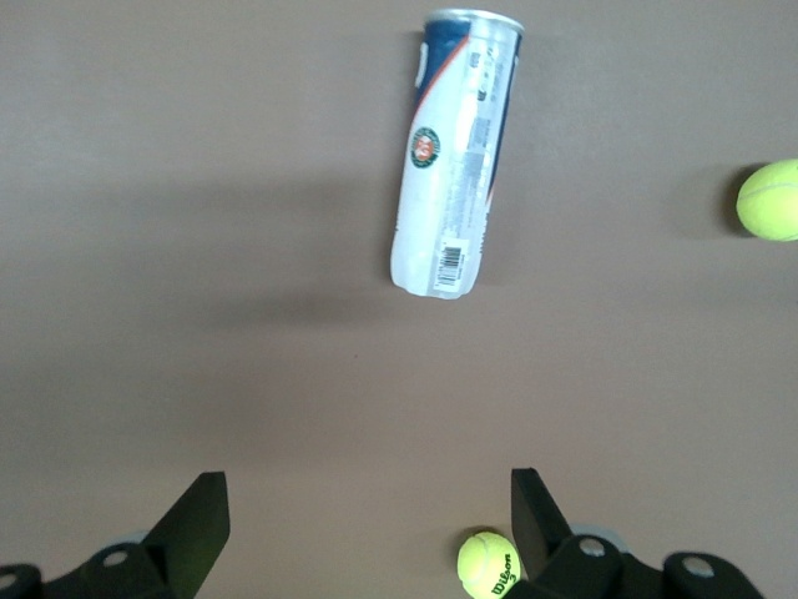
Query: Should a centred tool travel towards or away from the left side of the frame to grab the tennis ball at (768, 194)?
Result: Away from.
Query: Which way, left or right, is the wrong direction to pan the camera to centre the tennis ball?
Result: Left.
